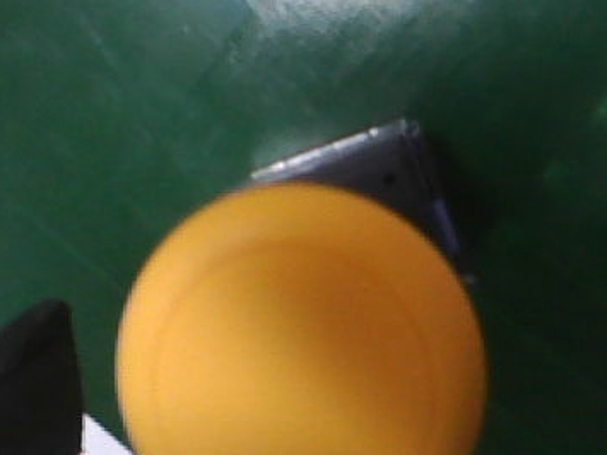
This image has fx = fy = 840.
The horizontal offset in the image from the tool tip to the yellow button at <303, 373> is 0.3 inches to the left.
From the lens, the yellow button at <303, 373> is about 3.3 inches away.
